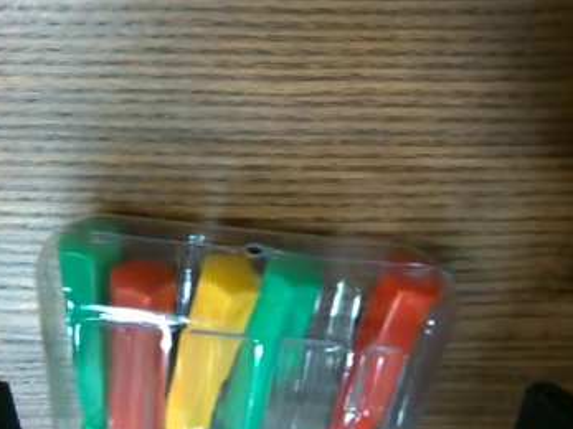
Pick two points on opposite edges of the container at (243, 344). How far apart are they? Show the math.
Actual size ≈ 8.9 cm
Edge pixels: (47, 363), (438, 363)
Size in pixels = 438 - 47 = 391 px
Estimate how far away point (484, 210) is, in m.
0.10
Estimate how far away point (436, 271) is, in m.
0.11
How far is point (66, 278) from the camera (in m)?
0.10
